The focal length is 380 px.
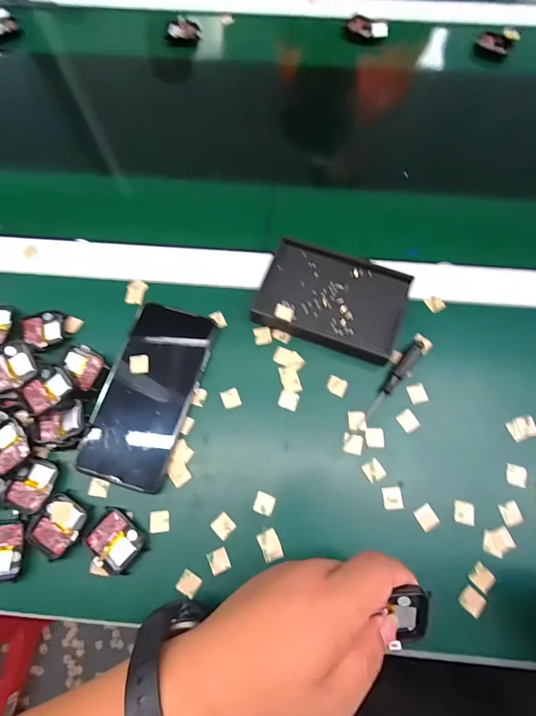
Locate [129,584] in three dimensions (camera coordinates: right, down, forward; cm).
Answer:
(-10.8, 17.6, 29.5)

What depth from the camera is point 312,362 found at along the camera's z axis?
35.9 centimetres

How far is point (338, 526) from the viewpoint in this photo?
313 mm

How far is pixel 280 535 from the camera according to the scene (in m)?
0.311

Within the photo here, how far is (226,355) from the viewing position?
14.13 inches

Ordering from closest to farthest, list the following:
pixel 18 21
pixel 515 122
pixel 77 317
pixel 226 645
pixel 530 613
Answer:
1. pixel 226 645
2. pixel 530 613
3. pixel 77 317
4. pixel 18 21
5. pixel 515 122

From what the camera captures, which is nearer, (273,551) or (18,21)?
(273,551)

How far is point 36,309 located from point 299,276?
0.870 feet

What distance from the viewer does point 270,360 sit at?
35.9cm

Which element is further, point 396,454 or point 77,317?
point 77,317

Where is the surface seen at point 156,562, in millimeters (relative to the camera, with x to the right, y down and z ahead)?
(-89, 164, 304)

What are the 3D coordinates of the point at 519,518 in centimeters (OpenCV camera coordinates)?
(20.6, 13.1, 31.1)

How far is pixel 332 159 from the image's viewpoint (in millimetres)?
1127

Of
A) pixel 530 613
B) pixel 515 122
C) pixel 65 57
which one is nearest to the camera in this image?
pixel 530 613

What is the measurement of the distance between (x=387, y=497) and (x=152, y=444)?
0.204 metres

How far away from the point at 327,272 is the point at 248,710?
1.067 ft

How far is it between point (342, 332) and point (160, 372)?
0.562 ft

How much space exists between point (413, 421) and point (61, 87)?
80.1 cm

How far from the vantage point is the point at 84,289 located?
1.309 ft

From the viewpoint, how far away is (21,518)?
1.014 feet

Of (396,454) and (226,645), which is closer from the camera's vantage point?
(226,645)

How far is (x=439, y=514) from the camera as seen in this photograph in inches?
12.38

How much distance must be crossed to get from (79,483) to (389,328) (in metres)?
0.303
